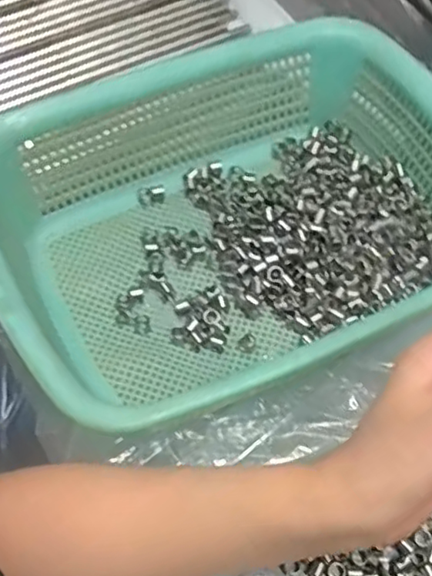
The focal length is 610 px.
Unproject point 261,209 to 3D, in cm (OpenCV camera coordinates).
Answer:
(3.2, -4.9, 44.1)

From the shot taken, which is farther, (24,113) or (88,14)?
(88,14)

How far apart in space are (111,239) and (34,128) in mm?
78

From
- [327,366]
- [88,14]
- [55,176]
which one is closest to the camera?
[327,366]

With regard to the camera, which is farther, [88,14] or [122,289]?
[88,14]

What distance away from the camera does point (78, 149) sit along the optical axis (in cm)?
43.3

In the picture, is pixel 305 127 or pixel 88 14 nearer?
pixel 305 127

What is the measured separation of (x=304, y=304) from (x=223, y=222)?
8.7 cm

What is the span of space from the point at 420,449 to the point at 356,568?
0.120 m

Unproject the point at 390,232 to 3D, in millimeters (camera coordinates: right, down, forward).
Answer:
(114, -32, 410)

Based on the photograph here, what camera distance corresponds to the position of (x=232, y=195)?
46.1 cm

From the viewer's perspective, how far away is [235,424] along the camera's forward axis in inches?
14.57

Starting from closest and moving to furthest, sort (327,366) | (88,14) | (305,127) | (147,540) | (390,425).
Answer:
(390,425)
(147,540)
(327,366)
(305,127)
(88,14)

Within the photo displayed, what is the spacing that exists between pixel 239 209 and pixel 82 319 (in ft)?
0.436

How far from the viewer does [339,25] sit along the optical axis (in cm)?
44.8

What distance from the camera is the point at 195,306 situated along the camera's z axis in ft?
1.335

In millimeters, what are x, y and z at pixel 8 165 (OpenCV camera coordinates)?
(-124, -67, 406)

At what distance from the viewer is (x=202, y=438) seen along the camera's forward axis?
14.23 inches

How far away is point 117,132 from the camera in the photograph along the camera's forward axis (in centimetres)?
44.1

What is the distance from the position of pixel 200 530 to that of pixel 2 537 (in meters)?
0.099

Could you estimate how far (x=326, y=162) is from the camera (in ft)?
1.514

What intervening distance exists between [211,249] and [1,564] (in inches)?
9.49

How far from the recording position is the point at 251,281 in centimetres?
41.1
